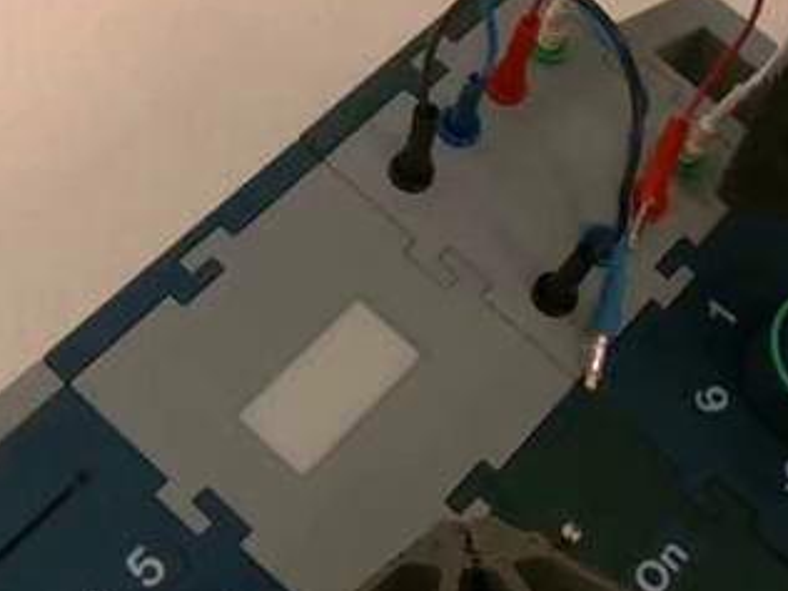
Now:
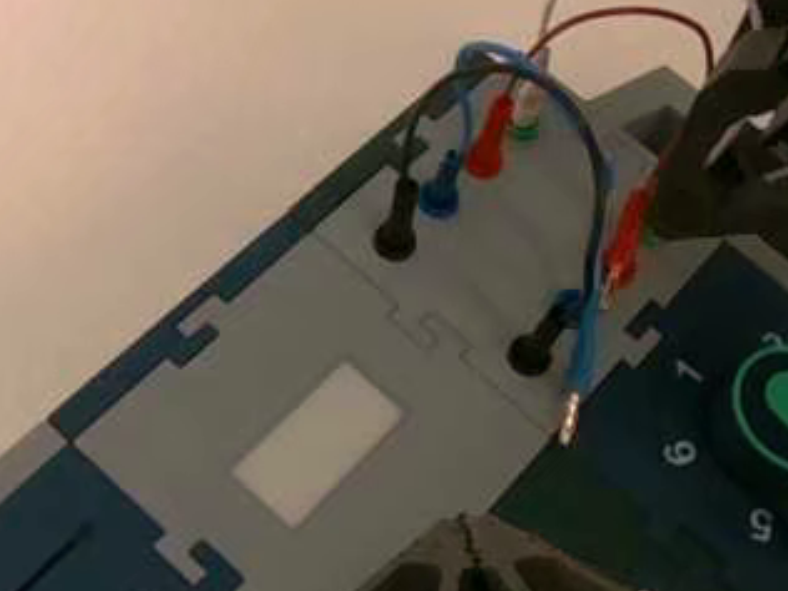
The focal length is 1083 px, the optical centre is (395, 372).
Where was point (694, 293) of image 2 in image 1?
[730, 230]
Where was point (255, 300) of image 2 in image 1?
[264, 233]
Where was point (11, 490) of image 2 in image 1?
[4, 434]
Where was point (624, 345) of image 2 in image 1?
[655, 284]
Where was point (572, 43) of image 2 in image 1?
out of view
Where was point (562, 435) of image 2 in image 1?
[588, 379]
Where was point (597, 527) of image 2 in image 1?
[624, 477]
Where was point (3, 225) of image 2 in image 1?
out of view
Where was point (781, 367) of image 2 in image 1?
out of view
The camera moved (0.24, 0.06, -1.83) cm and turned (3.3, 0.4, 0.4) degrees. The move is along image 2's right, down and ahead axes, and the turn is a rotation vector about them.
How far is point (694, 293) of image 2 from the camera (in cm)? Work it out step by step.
Same point in image 1: (730, 230)
Lens distortion: small
Without the rotation = (730, 230) rotated by (-3.3, -0.4, -0.4) degrees = (719, 291)
Parallax in x = 719 - 694 = 25 px
Pixels from centre = 719 - 395 = 324 px
Depth = (focal length * move right - pixels from centre * move ahead) / parallax = (1083 * 0.24 - 324 * (-1.83)) / 25 = (259.92 - (-592.92)) / 25 = 852.84 / 25 = 34.1 cm
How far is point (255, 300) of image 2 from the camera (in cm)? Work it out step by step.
Same point in image 1: (264, 233)
Lens distortion: small
Without the rotation = (264, 233) rotated by (-3.3, -0.4, -0.4) degrees = (256, 297)
Parallax in y = 297 - 300 = -3 px, too small to triangulate
Depth by eye: about 32.3 cm
